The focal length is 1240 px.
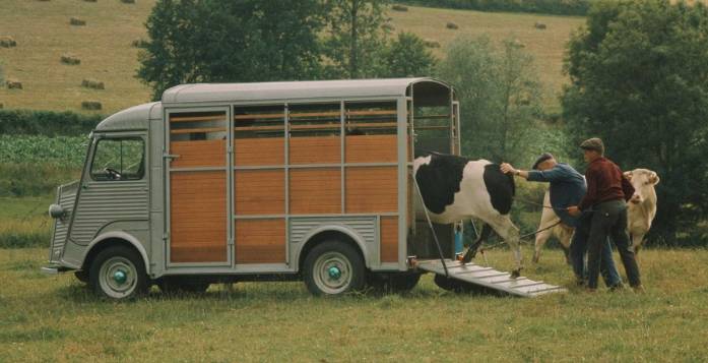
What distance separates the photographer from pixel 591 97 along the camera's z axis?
46188 millimetres

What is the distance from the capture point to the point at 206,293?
19.0 metres

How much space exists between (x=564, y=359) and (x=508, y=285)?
5281 mm

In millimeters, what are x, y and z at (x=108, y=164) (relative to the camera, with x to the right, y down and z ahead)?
(-3638, -256, 18406)

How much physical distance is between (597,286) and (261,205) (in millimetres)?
4770

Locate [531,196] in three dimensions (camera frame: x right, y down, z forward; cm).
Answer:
(640, 55, 4481)

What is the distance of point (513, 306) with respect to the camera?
15320 millimetres

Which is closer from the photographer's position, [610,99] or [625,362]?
[625,362]

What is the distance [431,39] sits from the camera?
7744 cm

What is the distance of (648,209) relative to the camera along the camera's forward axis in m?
21.0

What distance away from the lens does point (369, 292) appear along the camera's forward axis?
1788 cm

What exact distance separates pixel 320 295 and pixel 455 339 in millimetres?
4580

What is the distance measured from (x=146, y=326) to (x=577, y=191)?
20.9 ft

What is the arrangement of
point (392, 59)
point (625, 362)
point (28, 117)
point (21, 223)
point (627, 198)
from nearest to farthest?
1. point (625, 362)
2. point (627, 198)
3. point (21, 223)
4. point (28, 117)
5. point (392, 59)

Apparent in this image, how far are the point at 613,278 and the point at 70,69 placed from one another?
55.9 m

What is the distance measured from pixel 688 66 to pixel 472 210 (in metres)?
30.3

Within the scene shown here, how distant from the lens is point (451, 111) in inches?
742

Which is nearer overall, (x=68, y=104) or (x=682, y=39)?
(x=682, y=39)

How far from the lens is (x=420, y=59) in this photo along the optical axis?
6838 cm

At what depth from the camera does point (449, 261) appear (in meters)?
18.2

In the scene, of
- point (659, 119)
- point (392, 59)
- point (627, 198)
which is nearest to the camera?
point (627, 198)

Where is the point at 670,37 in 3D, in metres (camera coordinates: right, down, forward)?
(11.76, -5.35, 46.16)
